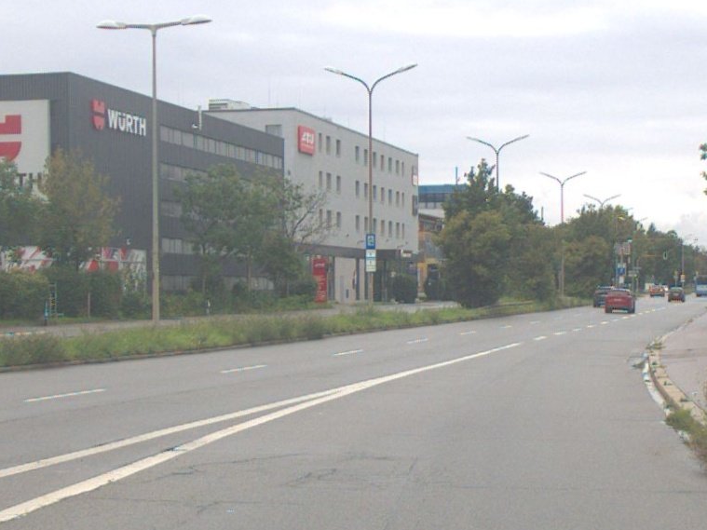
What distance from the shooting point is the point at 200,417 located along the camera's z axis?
64.7 ft

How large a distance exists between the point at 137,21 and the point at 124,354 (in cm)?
1009

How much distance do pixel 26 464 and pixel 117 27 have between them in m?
28.2

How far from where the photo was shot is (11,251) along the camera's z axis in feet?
223

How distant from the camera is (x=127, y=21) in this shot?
1638 inches

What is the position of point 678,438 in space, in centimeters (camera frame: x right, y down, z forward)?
(388, 197, 1769)

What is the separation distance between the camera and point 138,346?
36514 mm

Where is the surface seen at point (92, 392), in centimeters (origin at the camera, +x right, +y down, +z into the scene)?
(-419, 197, 2448)

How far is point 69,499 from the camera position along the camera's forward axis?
11972mm

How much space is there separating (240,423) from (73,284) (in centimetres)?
5641

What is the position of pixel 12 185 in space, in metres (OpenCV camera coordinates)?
(-15.04, -3.32, 67.87)

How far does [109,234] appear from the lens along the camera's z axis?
75478 millimetres

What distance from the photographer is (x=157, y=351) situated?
37359 millimetres

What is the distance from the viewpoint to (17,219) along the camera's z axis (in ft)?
221

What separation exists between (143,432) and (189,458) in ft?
9.11

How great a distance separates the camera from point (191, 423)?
1889cm
